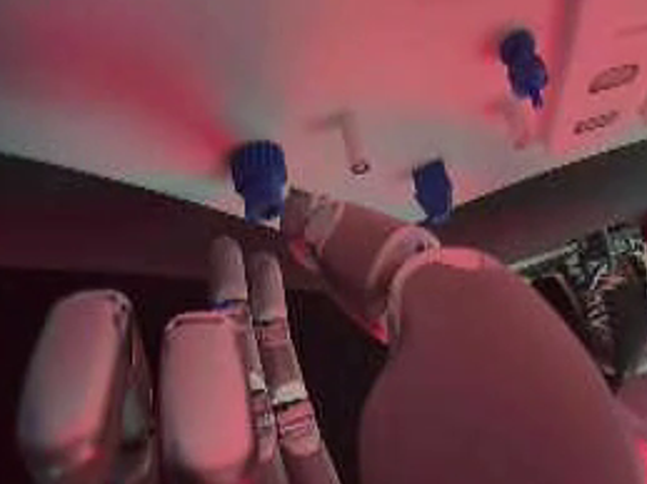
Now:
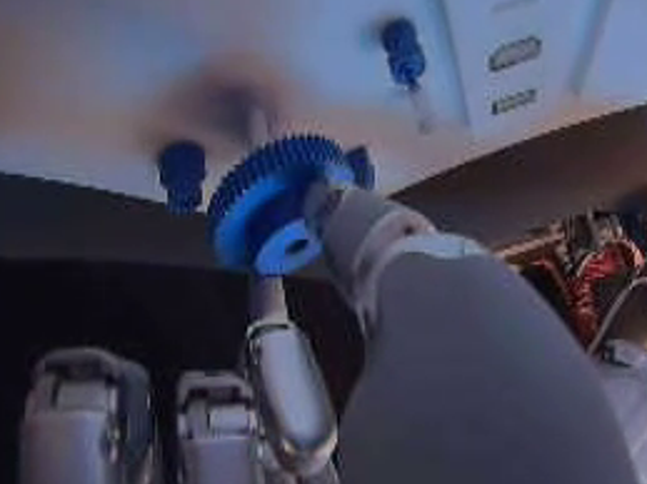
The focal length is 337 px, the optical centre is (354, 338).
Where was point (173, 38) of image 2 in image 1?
[293, 9]
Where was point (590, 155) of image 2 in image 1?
[634, 173]
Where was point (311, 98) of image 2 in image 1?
[412, 106]
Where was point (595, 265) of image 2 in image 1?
[606, 277]
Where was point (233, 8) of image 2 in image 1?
out of view
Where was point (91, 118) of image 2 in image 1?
[160, 103]
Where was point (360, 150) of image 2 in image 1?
[438, 163]
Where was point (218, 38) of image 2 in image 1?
[343, 20]
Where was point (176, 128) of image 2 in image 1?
[259, 126]
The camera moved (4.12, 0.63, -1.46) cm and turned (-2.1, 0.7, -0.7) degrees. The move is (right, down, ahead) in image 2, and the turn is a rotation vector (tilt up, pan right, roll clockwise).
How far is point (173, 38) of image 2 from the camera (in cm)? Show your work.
Match in image 1: (293, 9)
Lens distortion: too large to triangulate
Depth by eye ≈ 8.0 cm
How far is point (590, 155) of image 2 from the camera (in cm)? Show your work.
Match in image 1: (634, 173)
Lens distortion: too large to triangulate
Depth by eye ≈ 24.5 cm
